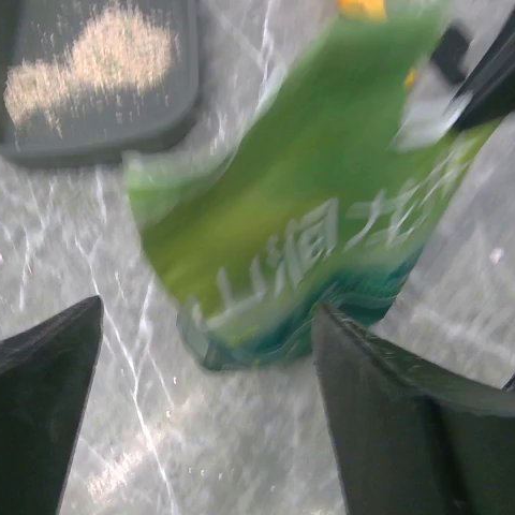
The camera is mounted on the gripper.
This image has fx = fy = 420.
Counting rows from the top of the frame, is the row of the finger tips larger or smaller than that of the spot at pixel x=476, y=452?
smaller

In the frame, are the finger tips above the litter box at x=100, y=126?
no

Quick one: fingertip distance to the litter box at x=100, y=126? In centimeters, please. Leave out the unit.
40.7

